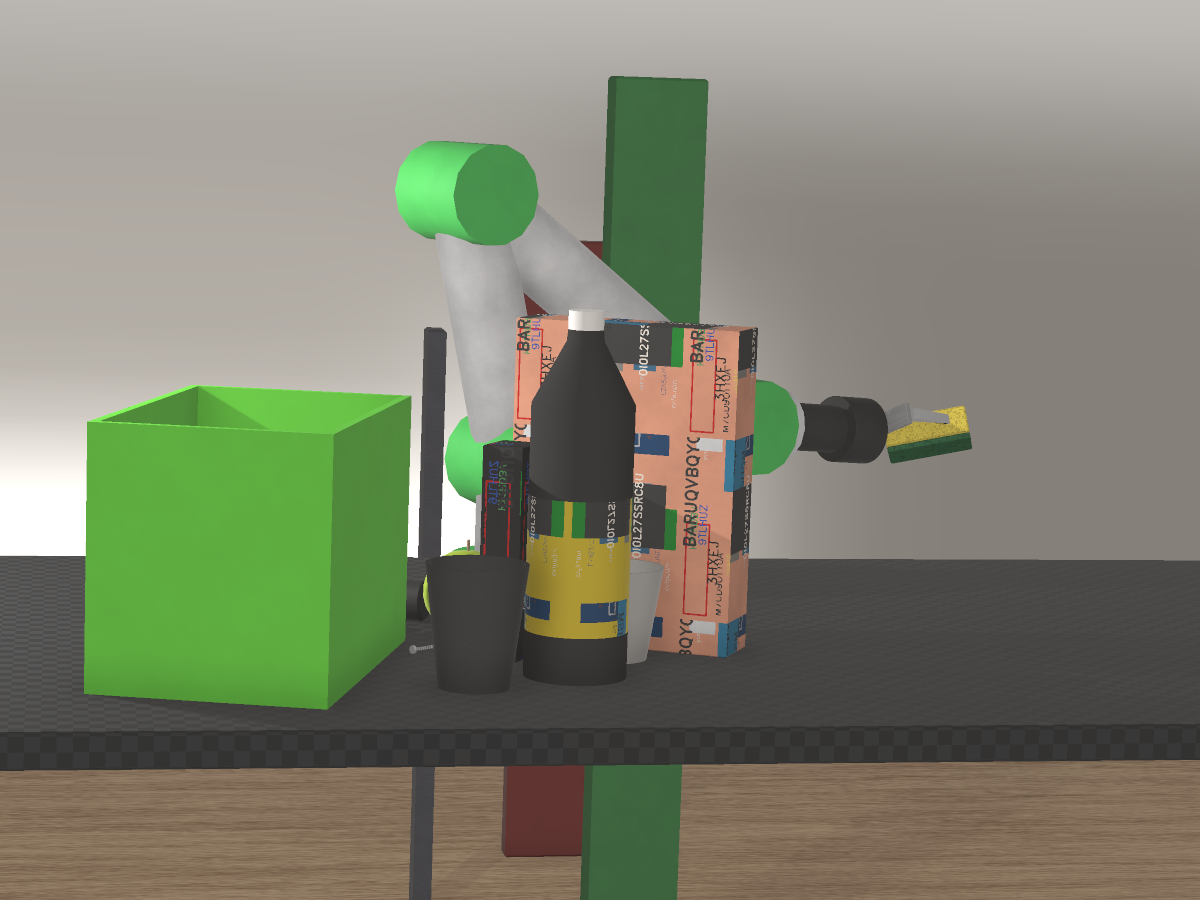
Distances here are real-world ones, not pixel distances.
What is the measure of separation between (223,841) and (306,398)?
2.91m

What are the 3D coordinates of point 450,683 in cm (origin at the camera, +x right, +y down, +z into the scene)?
(-12.3, 19.2, 239.3)

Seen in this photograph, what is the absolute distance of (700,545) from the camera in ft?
8.44

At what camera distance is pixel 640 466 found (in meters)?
2.58

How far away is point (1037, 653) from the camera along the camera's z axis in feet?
8.69

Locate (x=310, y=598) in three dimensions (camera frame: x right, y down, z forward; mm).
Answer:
(-229, 117, 2304)

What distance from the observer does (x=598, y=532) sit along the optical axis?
2.42 m

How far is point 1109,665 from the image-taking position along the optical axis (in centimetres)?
260.4

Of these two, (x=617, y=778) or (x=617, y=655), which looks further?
(x=617, y=778)

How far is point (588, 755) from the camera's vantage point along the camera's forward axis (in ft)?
7.48

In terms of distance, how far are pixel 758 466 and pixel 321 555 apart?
775mm

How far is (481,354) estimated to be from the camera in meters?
2.81

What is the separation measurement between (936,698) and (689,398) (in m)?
0.35

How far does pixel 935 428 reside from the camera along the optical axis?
3159 mm

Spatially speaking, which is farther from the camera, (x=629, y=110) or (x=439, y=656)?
(x=629, y=110)

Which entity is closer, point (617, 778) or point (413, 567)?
point (413, 567)

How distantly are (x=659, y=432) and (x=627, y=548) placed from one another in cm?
16.2
